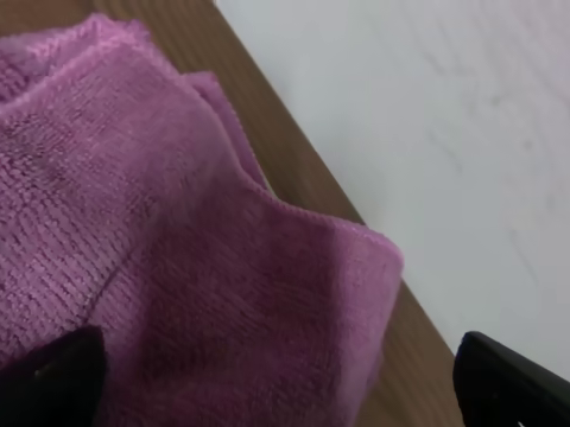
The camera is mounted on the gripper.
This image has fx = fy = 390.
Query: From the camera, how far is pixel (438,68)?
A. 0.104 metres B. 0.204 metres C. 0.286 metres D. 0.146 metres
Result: B. 0.204 metres
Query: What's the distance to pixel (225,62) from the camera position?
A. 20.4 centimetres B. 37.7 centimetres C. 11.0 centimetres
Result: A. 20.4 centimetres
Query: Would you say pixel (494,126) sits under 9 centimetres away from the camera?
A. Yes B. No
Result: B. No
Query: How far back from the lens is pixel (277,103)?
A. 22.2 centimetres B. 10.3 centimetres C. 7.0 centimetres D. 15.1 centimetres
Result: A. 22.2 centimetres
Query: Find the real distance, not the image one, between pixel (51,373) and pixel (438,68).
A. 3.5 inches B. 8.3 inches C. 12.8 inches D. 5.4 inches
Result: B. 8.3 inches
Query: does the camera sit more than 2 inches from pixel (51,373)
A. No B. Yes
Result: B. Yes
